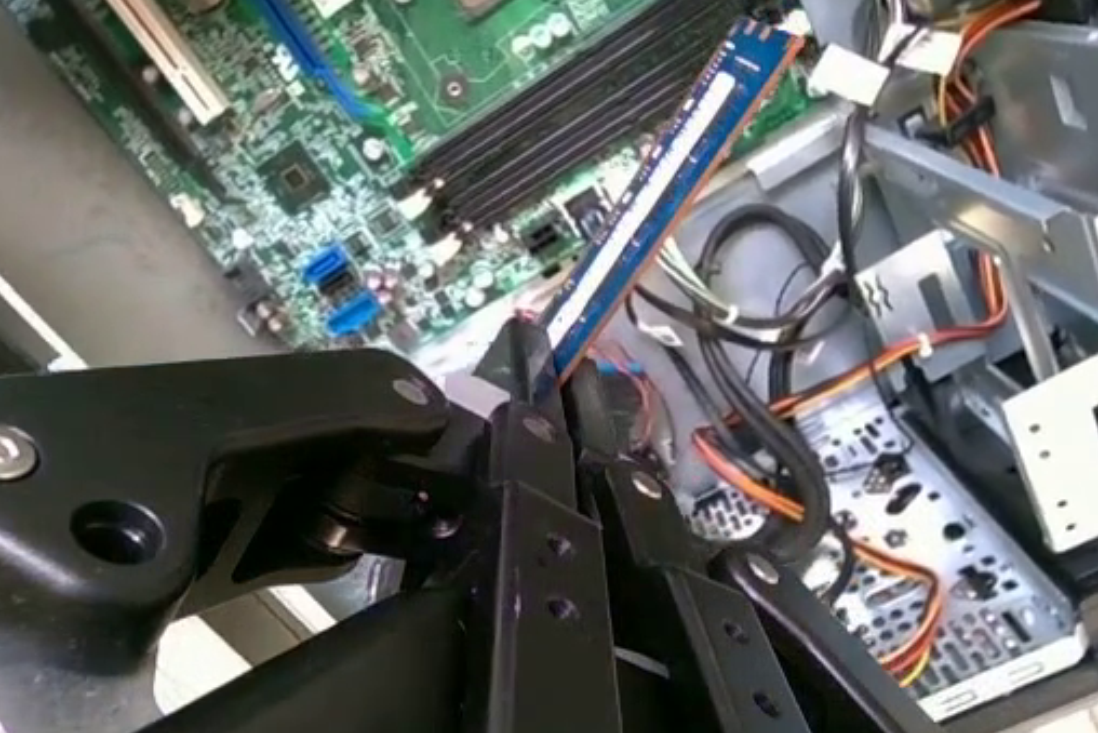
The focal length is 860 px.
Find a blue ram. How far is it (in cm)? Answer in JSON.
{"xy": [664, 184], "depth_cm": 14.4}
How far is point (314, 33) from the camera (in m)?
0.314
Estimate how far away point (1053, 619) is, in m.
0.282
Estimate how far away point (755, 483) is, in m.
0.357
